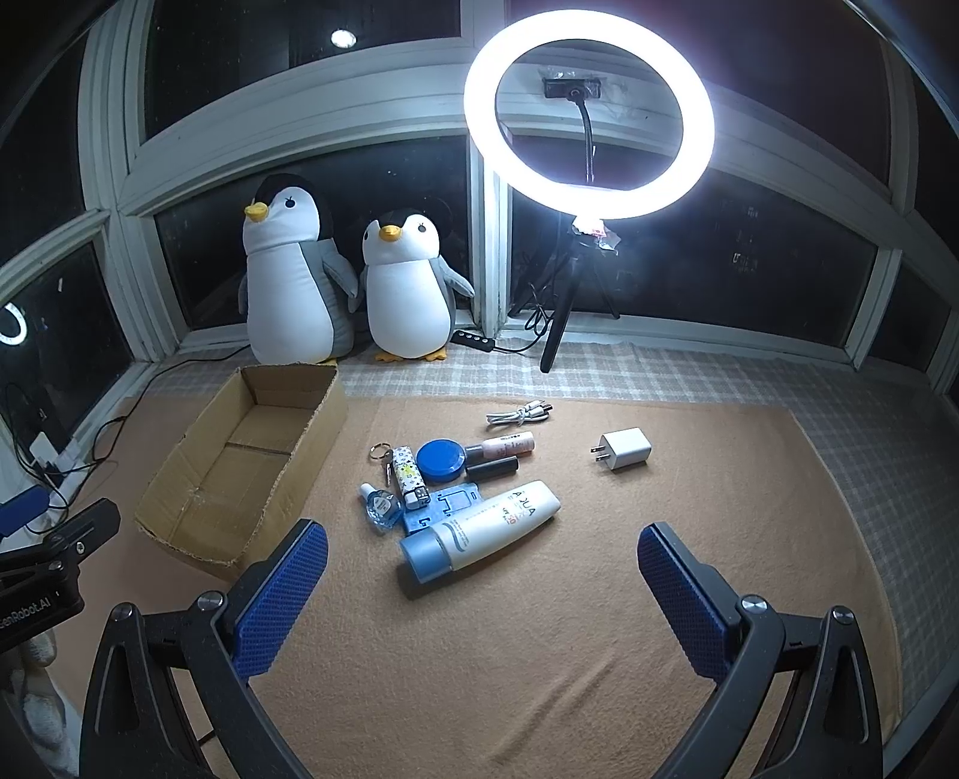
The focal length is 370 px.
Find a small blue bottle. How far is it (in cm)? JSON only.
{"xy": [384, 509], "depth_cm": 31.8}
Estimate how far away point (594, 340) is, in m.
0.573
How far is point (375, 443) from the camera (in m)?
0.406
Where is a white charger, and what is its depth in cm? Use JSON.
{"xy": [624, 447], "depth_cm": 36.4}
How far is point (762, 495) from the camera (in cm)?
33.2
